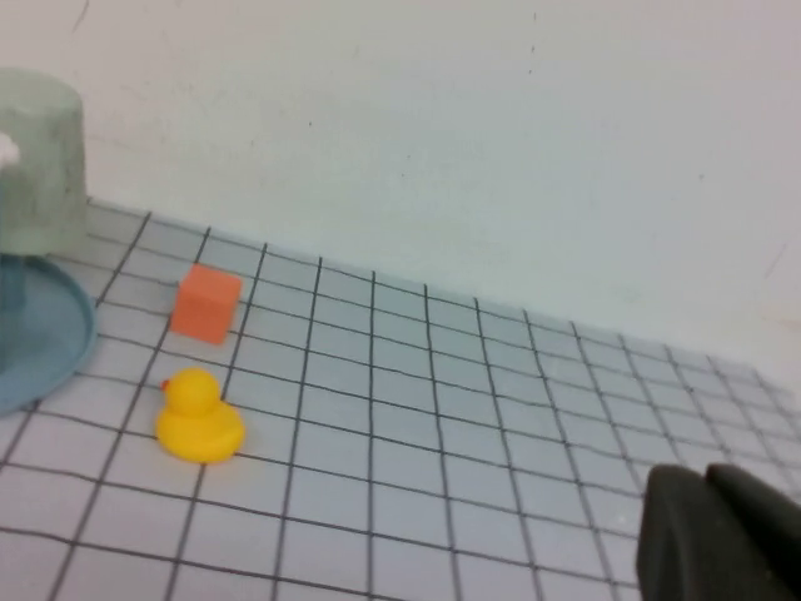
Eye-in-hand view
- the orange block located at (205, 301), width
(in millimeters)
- ~40 mm
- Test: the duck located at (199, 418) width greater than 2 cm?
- Yes
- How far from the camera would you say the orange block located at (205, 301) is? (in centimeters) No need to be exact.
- ~52 cm
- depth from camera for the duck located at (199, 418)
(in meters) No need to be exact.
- ~0.44 m
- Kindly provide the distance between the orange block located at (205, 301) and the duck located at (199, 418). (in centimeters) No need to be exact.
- ~11 cm
